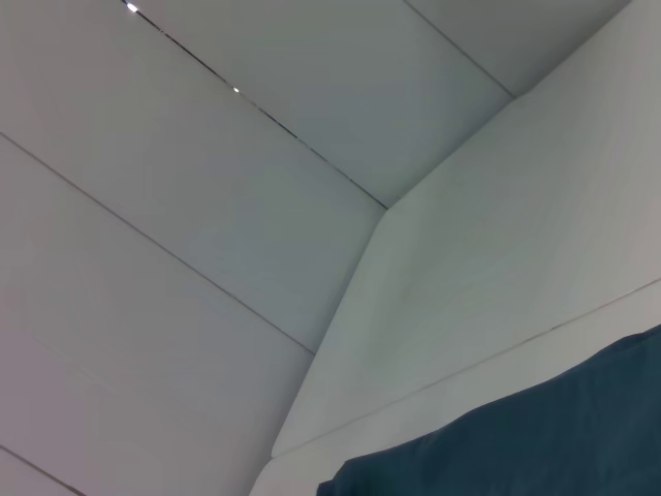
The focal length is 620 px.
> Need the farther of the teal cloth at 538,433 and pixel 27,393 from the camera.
Pixel 27,393 is the farther one.
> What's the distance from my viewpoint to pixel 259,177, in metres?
1.220 metres.
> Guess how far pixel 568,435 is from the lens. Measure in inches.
Its depth is about 17.0 inches.
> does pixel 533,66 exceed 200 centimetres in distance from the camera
no
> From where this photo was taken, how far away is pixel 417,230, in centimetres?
106.3 centimetres or so.
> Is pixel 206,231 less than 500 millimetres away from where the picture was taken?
no
